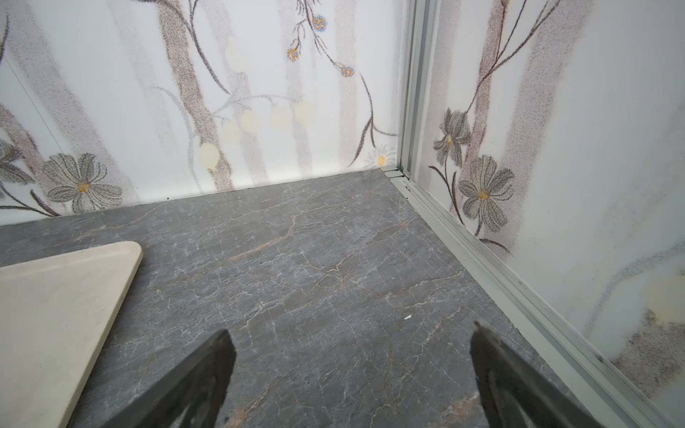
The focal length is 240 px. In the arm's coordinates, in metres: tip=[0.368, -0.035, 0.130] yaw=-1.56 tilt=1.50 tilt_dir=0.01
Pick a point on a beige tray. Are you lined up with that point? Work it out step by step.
Beige tray: at (62, 293)
Going straight down, the gripper lands: below the picture
Error right in the picture ≈ -0.322 m
Error up in the picture ≈ 0.126 m
Picture right, in the arm's axes = (cos(yaw), sin(yaw)) = (cos(-1.56), sin(-1.56)) = (0.011, -1.000)
Picture up, in the arm's axes = (-sin(yaw), cos(yaw)) = (1.000, 0.011)
Move = error right × picture right + error up × picture up = -0.322 × (0.011, -1.000) + 0.126 × (1.000, 0.011) = (0.122, 0.323) m
Target = tip + move = (0.368, -0.035) + (0.122, 0.323) = (0.490, 0.288) m
Distance to move = √(0.122² + 0.323²) = 0.345 m
Lined up (within 0.02 m)? 0.345 ≥ 0.02, so no
